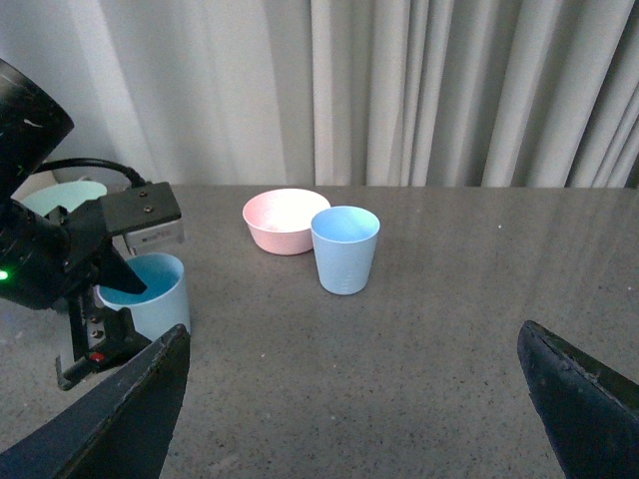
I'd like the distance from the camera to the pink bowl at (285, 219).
60.1 centimetres.
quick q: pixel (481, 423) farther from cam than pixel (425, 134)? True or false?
False.
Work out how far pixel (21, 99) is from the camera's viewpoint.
20.7 centimetres.
